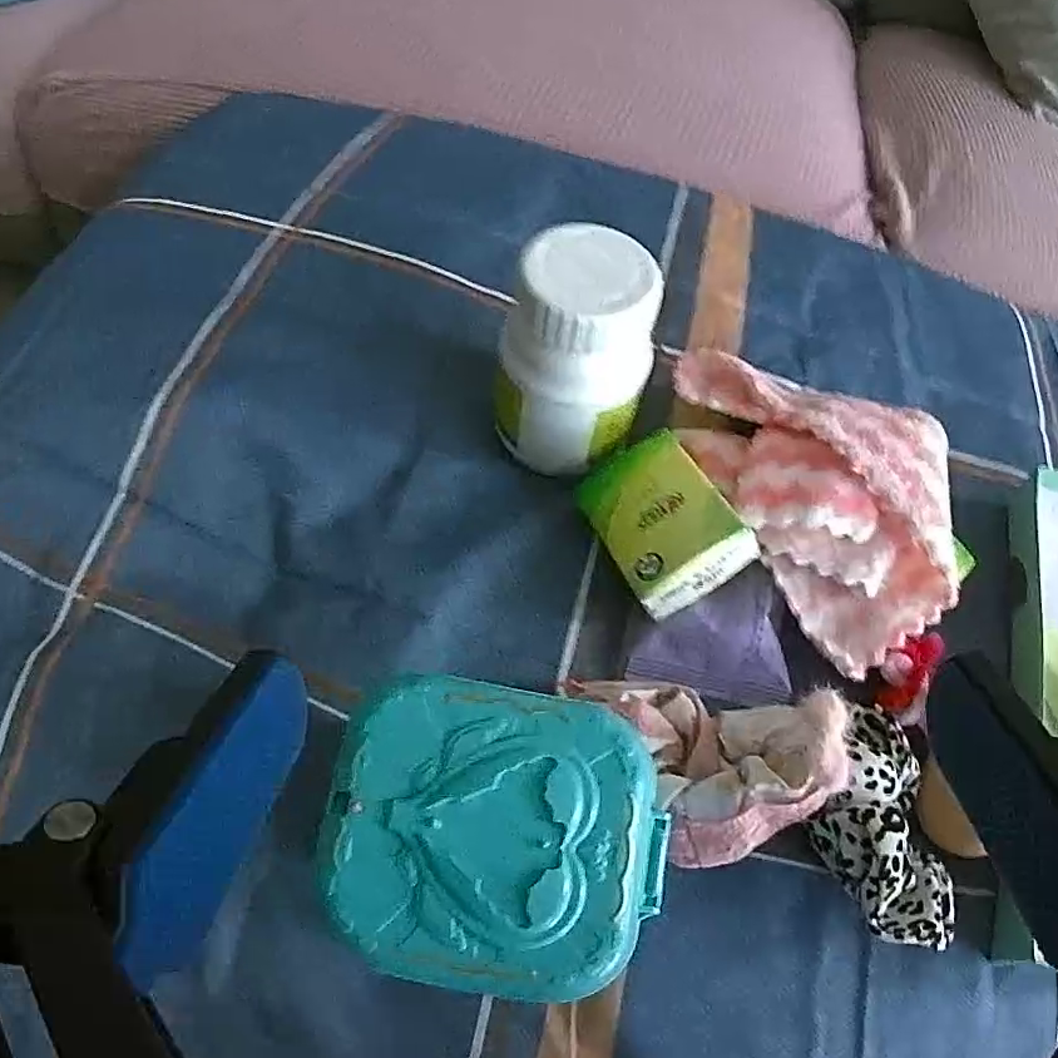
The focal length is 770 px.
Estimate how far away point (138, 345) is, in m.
0.313
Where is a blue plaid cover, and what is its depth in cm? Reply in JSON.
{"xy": [237, 396], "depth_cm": 31.0}
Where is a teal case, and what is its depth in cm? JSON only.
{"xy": [488, 834], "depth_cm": 16.6}
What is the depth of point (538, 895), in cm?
15.9
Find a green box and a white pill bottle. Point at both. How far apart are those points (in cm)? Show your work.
Green box: at (671, 522), depth ≈ 28.1 cm
White pill bottle: at (576, 359), depth ≈ 26.9 cm
Difference in the image plane ≈ 6.8 cm
Depth difference = 28.1 - 26.9 = 1.2 cm
Distance = √(difference in the image plane² + depth difference²) = √(6.8² + 1.2²) = 6.9 cm
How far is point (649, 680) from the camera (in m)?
0.278
